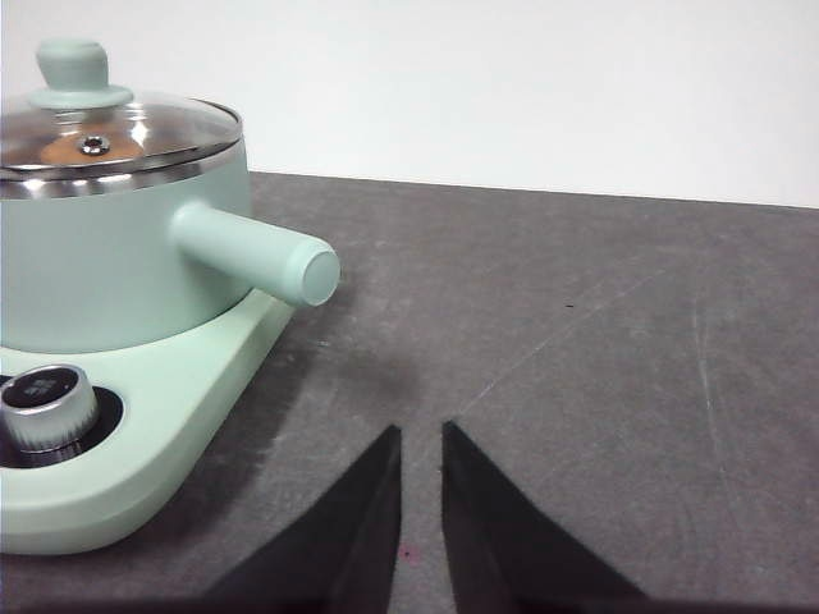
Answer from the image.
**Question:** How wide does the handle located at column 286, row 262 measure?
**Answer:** roughly 27 mm

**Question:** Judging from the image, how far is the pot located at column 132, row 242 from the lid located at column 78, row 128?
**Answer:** roughly 58 mm

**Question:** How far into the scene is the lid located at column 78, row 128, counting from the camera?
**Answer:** roughly 268 mm

